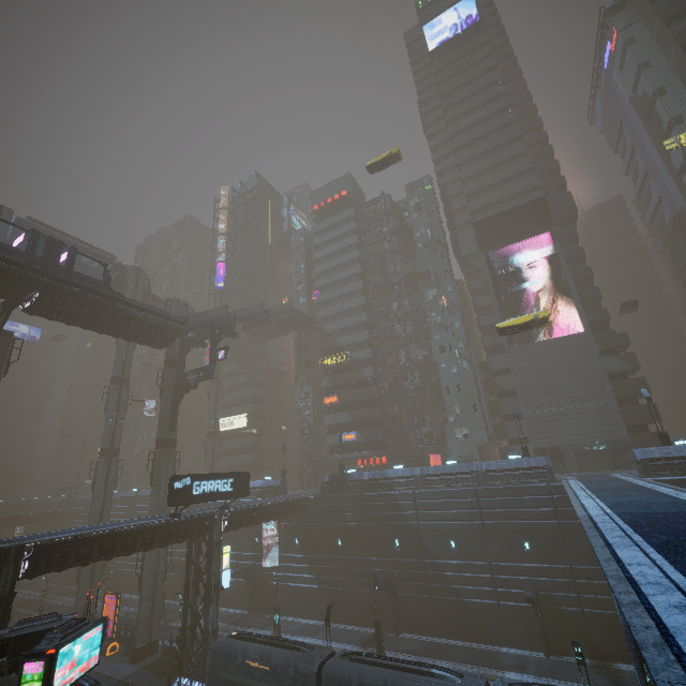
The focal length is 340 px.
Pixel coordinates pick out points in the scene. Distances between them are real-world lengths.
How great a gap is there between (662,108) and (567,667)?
70.3m

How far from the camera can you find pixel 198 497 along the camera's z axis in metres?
25.4

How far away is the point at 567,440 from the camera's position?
3831 cm

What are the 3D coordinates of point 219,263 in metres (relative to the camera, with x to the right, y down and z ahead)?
(-28.00, -18.06, 77.56)

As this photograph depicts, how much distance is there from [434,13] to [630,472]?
7411 cm

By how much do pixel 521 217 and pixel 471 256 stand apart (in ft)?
30.4

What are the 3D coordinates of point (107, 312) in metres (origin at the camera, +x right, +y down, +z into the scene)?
(-20.82, -2.70, 30.36)

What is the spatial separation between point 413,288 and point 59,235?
51.0 m

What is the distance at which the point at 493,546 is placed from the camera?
30.0 m

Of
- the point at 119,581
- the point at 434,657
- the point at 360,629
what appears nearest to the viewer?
the point at 434,657

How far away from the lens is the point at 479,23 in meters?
56.2

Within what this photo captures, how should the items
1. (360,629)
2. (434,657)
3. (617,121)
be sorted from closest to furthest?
(434,657) → (360,629) → (617,121)

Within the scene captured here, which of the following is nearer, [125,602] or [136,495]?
[125,602]

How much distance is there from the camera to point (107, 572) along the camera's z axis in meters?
53.3

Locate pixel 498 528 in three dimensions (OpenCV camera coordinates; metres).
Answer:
(13.63, 16.25, 29.97)

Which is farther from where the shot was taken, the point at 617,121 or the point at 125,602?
the point at 617,121

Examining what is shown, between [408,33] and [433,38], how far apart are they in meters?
19.8

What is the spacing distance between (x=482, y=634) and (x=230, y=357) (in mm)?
58447

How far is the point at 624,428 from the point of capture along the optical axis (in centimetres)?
3606

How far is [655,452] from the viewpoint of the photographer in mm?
26859

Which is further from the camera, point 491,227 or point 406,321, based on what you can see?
point 406,321

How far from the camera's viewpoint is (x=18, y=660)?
13.2 meters

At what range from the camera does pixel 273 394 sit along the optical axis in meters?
69.5
